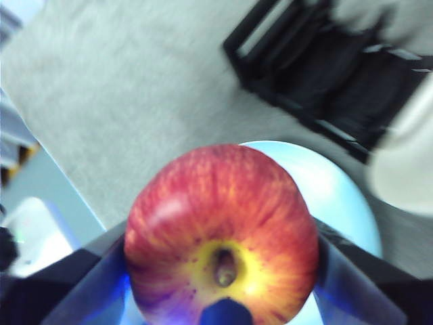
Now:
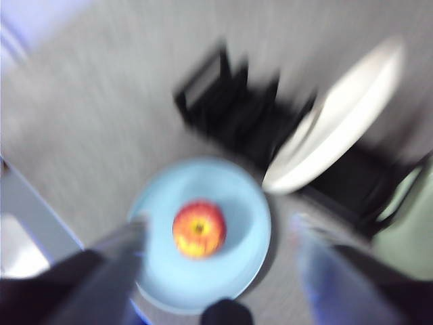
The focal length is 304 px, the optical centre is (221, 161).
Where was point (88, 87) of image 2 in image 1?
[116, 33]
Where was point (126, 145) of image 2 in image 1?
[163, 112]
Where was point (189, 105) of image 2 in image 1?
[245, 53]
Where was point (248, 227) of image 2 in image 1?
hidden
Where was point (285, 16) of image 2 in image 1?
out of view
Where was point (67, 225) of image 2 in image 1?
[95, 214]
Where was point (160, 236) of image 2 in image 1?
hidden
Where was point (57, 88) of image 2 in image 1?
[80, 36]
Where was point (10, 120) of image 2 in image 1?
[32, 79]
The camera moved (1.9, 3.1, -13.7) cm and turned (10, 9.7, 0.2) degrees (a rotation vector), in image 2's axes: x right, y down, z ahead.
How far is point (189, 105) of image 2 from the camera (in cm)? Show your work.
Match in image 1: (245, 53)
Lens distortion: small
Corrected for the turn = (245, 53) rotated by (-10, -9.7, -0.2) degrees = (193, 110)
Parallax in y = 110 - 105 = 5 px, too small to triangulate
Estimated depth ~ 49.3 cm
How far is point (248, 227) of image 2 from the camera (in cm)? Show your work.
Match in image 1: hidden, so can't triangulate
Estimated depth ~ 41.2 cm
